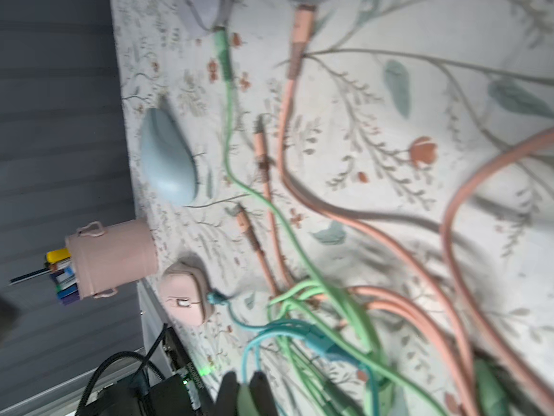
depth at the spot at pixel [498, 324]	12.4 cm.
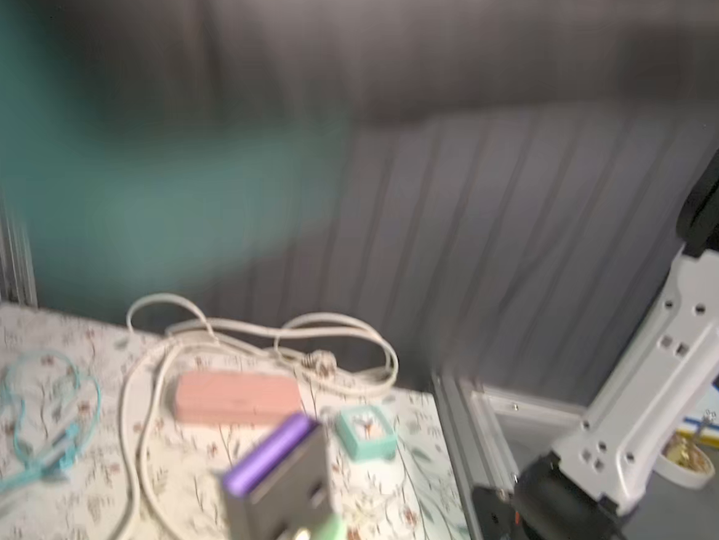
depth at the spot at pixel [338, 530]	8.5 cm.
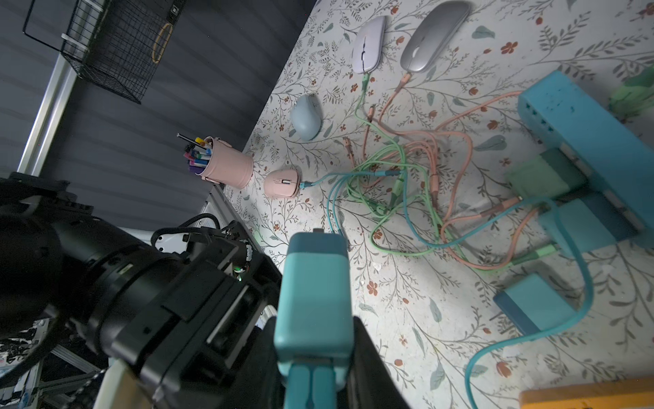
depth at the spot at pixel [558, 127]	20.9 cm.
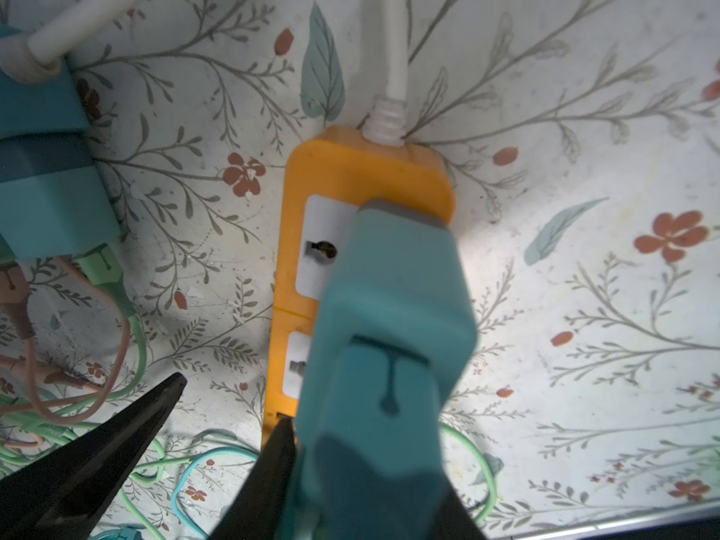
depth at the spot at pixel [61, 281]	17.5 cm.
